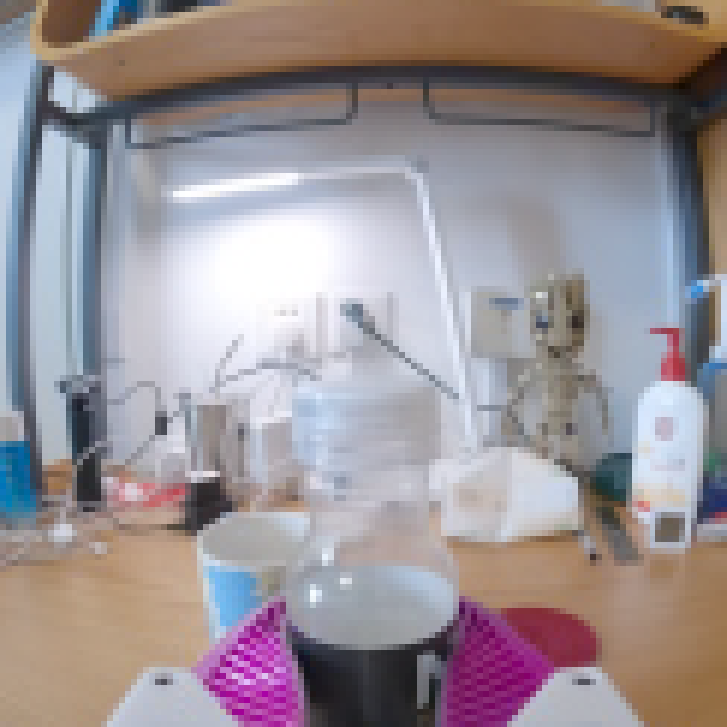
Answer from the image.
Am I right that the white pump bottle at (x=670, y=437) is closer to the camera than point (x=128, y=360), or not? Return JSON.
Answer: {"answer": true}
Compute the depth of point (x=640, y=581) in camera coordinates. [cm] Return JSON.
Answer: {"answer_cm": 34.7}
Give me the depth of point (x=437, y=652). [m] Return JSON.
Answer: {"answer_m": 0.107}
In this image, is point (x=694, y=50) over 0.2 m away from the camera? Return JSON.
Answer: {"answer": true}
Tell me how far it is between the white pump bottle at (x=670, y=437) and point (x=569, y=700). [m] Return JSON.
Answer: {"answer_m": 0.437}
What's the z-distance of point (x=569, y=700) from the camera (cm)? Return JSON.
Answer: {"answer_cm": 7.9}
